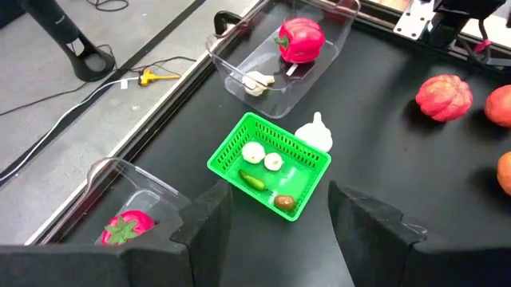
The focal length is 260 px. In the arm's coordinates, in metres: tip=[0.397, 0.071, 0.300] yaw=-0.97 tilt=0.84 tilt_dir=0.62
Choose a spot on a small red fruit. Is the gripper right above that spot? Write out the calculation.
Small red fruit: pixel (444, 98)
Spot straight below the gripper: (271, 256)
Error right in the image ≈ 0.284 m
Error up in the image ≈ 0.227 m
Image right, in the arm's axes = (cos(yaw), sin(yaw)) = (cos(-0.97), sin(-0.97)) = (0.565, -0.825)
Image up, in the arm's axes = (-sin(yaw), cos(yaw)) = (0.825, 0.565)
Move = error right × image right + error up × image up = 0.284 × (0.565, -0.825) + 0.227 × (0.825, 0.565) = (0.348, -0.106) m
Target = tip + move = (0.397, 0.071) + (0.348, -0.106) = (0.745, -0.035) m
Length of the move = √(0.348² + (-0.106)²) = 0.364 m
Lined up (within 0.02 m)? 0.364 ≥ 0.02, so no
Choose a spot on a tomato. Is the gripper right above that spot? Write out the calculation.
Tomato: pixel (133, 222)
Spot straight below the gripper: (271, 256)
Error right in the image ≈ -0.184 m
Error up in the image ≈ 0.036 m
Image right, in the arm's axes = (cos(yaw), sin(yaw)) = (cos(-0.97), sin(-0.97)) = (0.565, -0.825)
Image up, in the arm's axes = (-sin(yaw), cos(yaw)) = (0.825, 0.565)
Move = error right × image right + error up × image up = -0.184 × (0.565, -0.825) + 0.036 × (0.825, 0.565) = (-0.074, 0.172) m
Target = tip + move = (0.397, 0.071) + (-0.074, 0.172) = (0.323, 0.243) m
Length of the move = √((-0.074)² + 0.172²) = 0.187 m
Lined up (within 0.02 m)? 0.187 ≥ 0.02, so no
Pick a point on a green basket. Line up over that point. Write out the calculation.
Green basket: pixel (291, 182)
Spot straight below the gripper: (271, 256)
Error right in the image ≈ 0.036 m
Error up in the image ≈ 0.111 m
Image right, in the arm's axes = (cos(yaw), sin(yaw)) = (cos(-0.97), sin(-0.97)) = (0.565, -0.825)
Image up, in the arm's axes = (-sin(yaw), cos(yaw)) = (0.825, 0.565)
Move = error right × image right + error up × image up = 0.036 × (0.565, -0.825) + 0.111 × (0.825, 0.565) = (0.112, 0.033) m
Target = tip + move = (0.397, 0.071) + (0.112, 0.033) = (0.509, 0.104) m
Length of the move = √(0.112² + 0.033²) = 0.117 m
Lined up before the move (within 0.02 m)? 0.117 ≥ 0.02, so no
